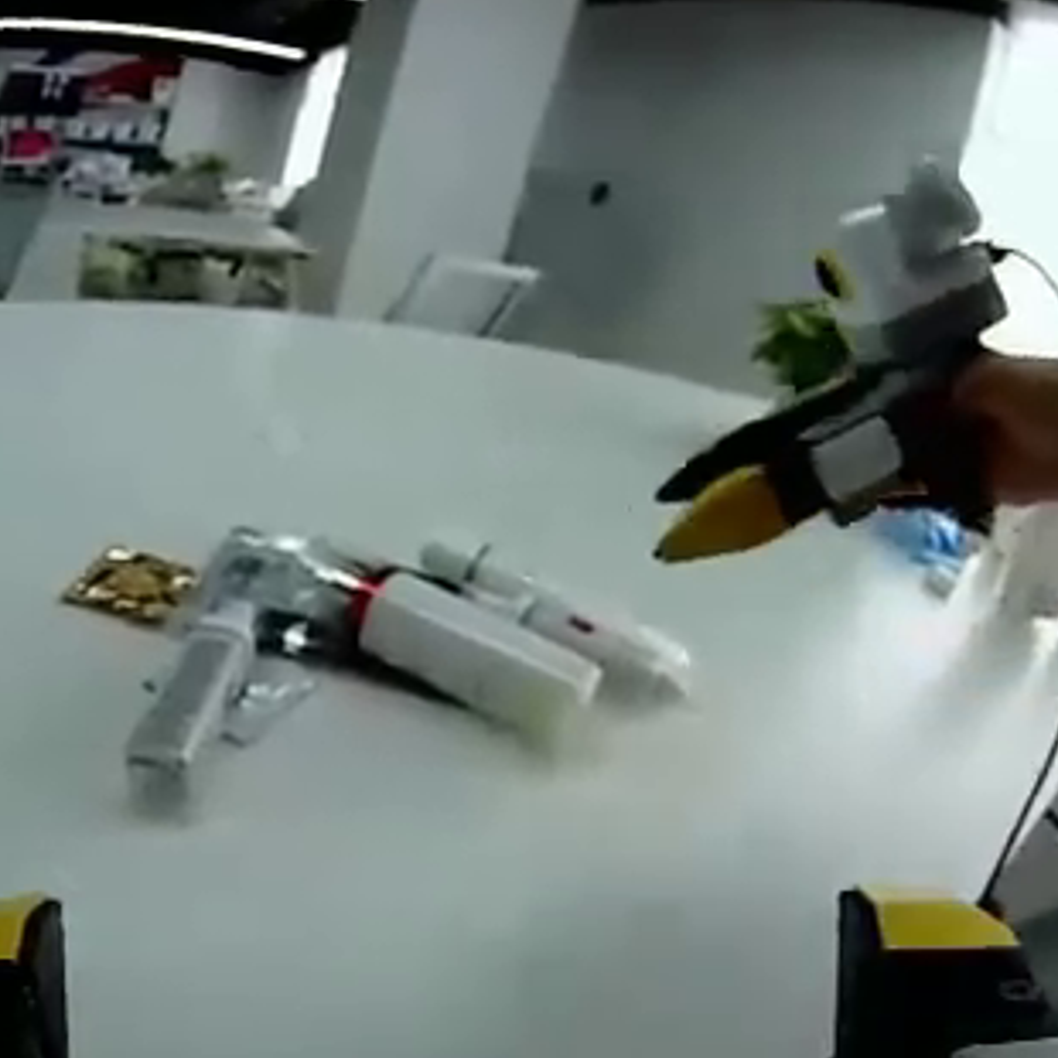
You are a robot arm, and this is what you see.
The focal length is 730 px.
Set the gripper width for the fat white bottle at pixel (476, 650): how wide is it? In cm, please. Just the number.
5
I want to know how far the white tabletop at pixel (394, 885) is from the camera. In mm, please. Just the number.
259
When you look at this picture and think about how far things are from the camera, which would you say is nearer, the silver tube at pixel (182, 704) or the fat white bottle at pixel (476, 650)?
silver tube
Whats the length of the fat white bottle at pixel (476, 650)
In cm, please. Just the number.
12
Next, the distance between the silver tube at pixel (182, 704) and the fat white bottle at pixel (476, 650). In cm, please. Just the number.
14
